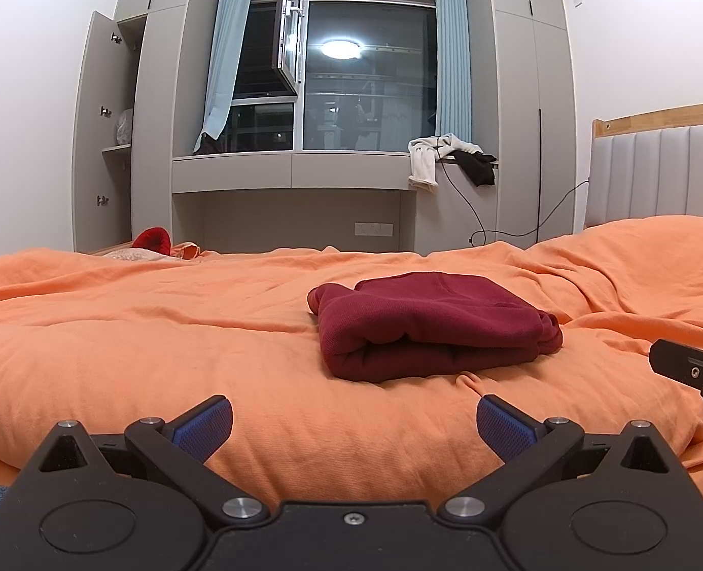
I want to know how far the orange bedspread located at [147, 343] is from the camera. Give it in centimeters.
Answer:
31.2 centimeters
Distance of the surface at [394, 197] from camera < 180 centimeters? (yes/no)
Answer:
no
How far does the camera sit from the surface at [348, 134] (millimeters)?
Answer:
2738 millimeters
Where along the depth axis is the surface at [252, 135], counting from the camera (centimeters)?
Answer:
266.5 centimeters
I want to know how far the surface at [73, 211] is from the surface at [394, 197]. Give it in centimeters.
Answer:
205.6 centimeters
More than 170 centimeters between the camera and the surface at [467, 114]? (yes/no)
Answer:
yes
